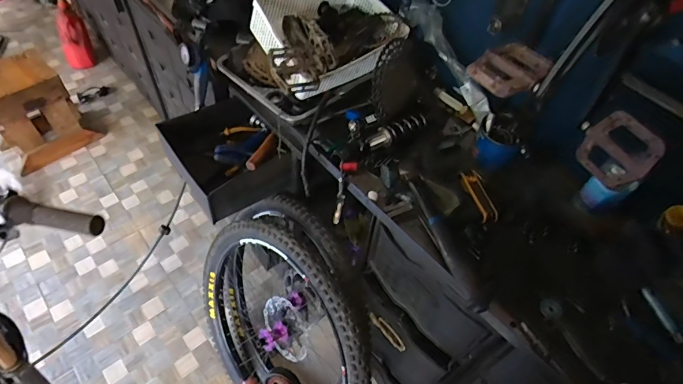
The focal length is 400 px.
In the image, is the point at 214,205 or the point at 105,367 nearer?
the point at 214,205

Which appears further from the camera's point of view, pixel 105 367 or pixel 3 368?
pixel 105 367

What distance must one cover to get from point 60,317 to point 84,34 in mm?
1629

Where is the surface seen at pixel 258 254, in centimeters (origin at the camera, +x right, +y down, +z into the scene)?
(-30.3, 22.6, 144.7)

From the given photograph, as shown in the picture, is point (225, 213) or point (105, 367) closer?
point (225, 213)

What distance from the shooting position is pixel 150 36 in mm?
1568

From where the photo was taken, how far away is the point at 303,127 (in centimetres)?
92.1

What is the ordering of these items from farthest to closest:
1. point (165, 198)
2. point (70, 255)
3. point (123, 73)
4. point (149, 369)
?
point (123, 73), point (165, 198), point (70, 255), point (149, 369)

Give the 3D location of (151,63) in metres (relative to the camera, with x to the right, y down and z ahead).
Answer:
(-0.838, -0.565, 1.760)

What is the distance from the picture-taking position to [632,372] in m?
0.638

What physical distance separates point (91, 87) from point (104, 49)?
46.1cm

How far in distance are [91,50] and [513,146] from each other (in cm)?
245.6

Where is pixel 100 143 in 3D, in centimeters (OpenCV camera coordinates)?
(-118.8, -23.8, 196.2)

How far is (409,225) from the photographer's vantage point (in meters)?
0.796

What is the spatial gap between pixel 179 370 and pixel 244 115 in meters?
0.888

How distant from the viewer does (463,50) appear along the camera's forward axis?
0.984 m

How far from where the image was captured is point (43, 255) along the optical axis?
1.594m

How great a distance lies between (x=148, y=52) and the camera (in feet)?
5.630

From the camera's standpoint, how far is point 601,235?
82.0cm

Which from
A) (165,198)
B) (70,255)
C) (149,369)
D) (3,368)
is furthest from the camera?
(165,198)

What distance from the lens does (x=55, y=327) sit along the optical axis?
1466mm

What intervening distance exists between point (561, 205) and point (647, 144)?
312 mm

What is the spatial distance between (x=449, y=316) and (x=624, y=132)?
444 mm
